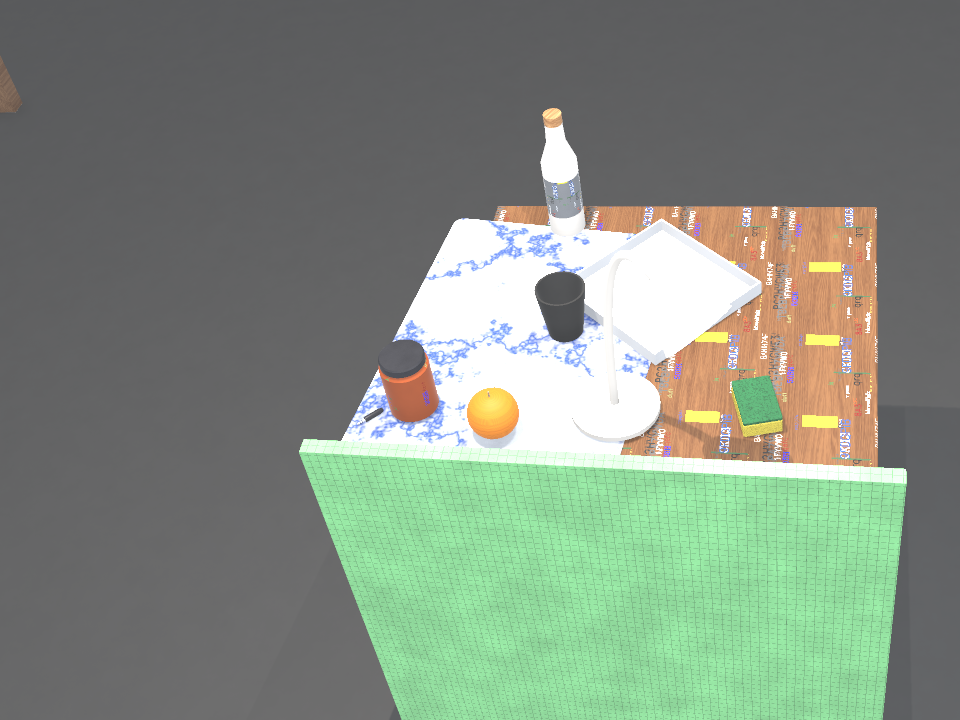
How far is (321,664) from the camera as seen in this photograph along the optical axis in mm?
2516

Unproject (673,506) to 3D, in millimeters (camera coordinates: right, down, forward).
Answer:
(212, 161, 1467)

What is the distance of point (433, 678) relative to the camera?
184.1cm

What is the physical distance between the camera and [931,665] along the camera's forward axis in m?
2.316

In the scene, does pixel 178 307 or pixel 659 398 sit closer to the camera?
pixel 659 398

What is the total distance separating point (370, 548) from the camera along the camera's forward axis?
5.391 ft

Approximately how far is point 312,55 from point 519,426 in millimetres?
2405

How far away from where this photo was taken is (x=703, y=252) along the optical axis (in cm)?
217.1

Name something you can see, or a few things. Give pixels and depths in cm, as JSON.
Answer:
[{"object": "sponge", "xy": [757, 406], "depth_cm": 189.7}, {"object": "jar", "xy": [408, 380], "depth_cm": 195.5}]

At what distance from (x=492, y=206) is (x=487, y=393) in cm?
153.9

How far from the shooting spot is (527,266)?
223.4cm

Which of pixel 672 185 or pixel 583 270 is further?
pixel 672 185

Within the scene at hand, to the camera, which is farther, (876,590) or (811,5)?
(811,5)

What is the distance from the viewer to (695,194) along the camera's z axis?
3.321 m

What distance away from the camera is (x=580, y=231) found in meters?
2.275

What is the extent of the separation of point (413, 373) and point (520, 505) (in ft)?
1.568

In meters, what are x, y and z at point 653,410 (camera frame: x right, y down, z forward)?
(0.252, 0.073, 1.938)

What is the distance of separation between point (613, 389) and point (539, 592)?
0.401 meters
